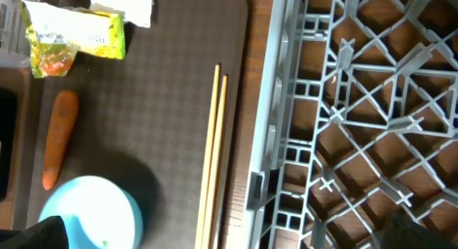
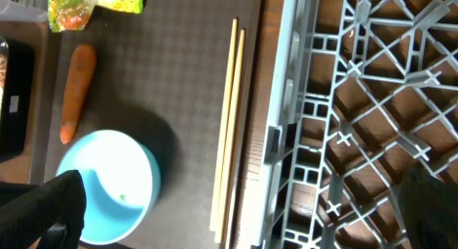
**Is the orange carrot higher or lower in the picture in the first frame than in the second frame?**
Lower

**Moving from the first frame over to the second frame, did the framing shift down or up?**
Down

